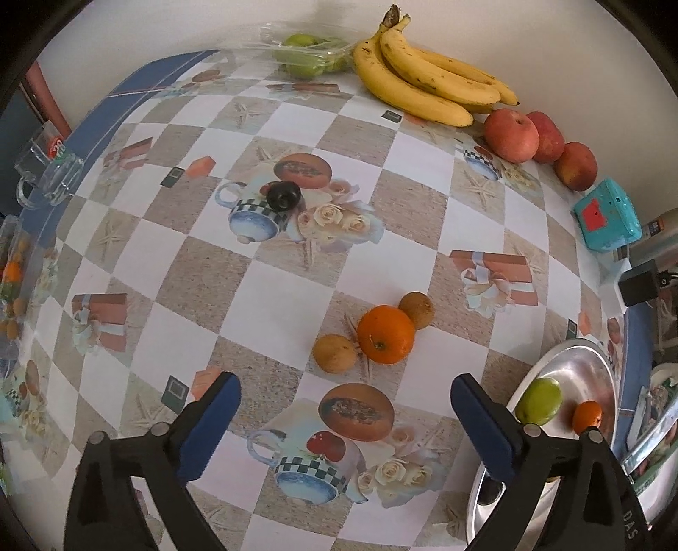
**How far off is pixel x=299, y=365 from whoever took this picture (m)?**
About 0.172m.

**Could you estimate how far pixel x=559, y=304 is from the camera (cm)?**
About 20.5cm.

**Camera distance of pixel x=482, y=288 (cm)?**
About 19.9cm.

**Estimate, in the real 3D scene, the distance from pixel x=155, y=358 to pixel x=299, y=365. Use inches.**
About 4.6in.

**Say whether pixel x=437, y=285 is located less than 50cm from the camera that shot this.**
Yes.

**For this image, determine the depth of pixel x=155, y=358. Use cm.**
About 16.0cm.

